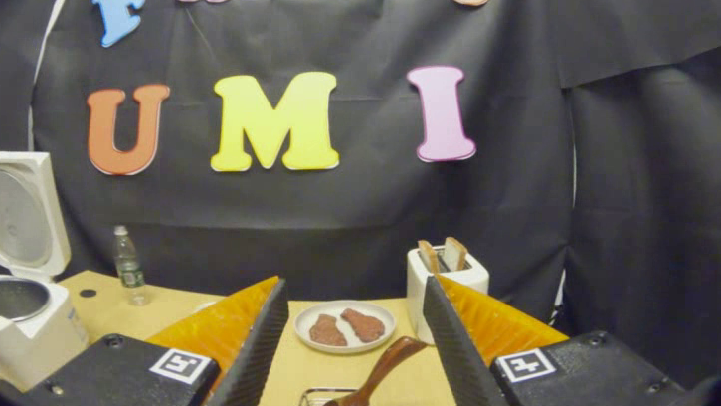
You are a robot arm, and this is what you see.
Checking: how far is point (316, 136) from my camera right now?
I'd estimate 32.4 inches.
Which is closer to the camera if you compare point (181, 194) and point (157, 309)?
Point (157, 309), I think.
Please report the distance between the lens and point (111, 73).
Roughly 27.3 inches.
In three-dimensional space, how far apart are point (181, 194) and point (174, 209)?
Around 2.1 inches.
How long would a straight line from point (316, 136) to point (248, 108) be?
They're about 8.4 inches apart.
